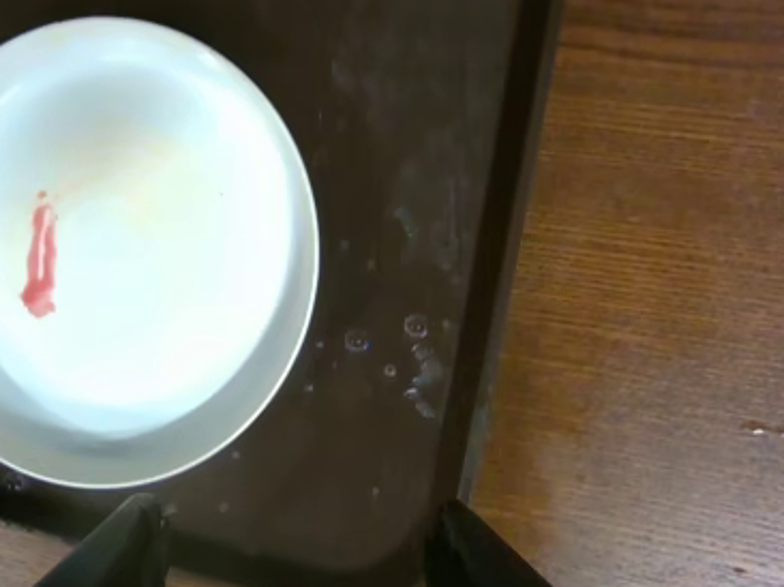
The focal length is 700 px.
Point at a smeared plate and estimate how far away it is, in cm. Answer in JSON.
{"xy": [148, 260], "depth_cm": 29.5}
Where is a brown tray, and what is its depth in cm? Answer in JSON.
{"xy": [470, 217], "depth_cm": 26.9}
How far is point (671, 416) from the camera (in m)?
0.26
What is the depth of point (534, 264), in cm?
26.5
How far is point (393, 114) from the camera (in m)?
0.28
